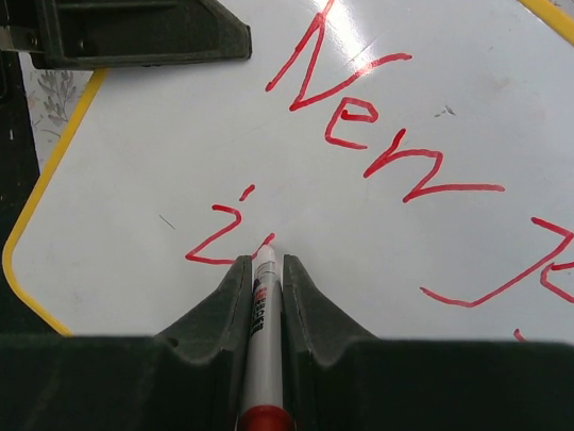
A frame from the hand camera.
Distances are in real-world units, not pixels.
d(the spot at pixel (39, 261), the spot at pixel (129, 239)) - 2.4 inches.
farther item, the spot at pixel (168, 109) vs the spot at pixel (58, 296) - The spot at pixel (58, 296).
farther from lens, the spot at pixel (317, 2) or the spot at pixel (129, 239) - The spot at pixel (129, 239).
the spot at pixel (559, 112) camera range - 6.3 inches.
